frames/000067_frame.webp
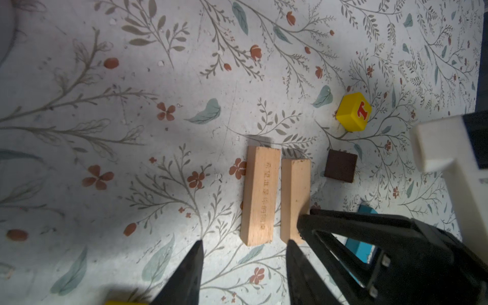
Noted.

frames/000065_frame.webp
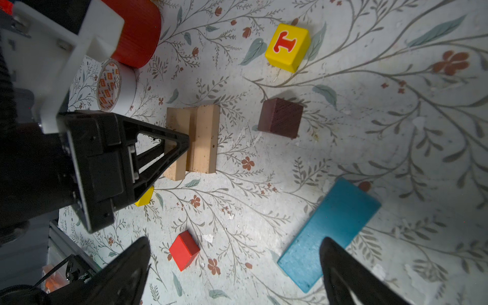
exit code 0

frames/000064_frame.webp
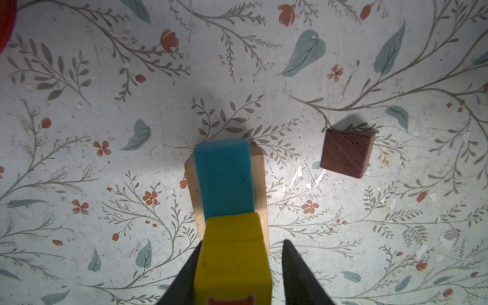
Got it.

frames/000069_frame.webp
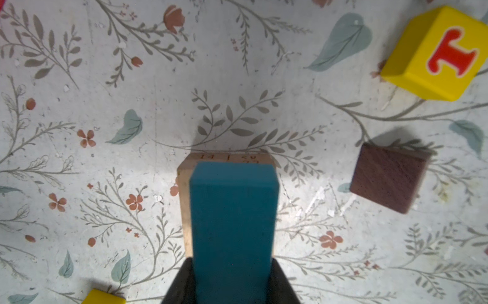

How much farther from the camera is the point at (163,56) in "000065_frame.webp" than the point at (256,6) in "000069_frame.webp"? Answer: 158 mm
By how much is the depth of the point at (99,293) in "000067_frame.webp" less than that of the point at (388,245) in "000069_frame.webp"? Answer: 39 mm
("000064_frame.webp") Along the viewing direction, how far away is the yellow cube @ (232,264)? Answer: ~68 mm
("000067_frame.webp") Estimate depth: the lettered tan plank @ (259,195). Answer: ~138 mm
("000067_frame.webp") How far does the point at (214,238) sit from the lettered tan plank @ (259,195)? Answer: ~48 mm
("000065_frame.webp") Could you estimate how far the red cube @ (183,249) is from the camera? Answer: ~208 mm
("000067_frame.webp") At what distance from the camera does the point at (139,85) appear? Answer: ~110 mm
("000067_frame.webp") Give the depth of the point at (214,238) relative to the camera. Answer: ~137 mm
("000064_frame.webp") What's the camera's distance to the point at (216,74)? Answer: ~118 mm
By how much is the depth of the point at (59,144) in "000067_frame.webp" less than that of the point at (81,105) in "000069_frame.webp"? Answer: 28 mm
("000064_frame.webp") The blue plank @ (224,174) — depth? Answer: ~92 mm
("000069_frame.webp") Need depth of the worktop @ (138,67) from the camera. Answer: ~116 mm
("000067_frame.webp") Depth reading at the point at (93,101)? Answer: ~100 mm
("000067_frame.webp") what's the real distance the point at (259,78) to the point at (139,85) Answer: ~92 mm
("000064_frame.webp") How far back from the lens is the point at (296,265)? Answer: ~74 mm
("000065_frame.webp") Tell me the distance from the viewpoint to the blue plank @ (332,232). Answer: ~132 mm
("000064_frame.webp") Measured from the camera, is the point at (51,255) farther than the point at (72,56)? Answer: Yep
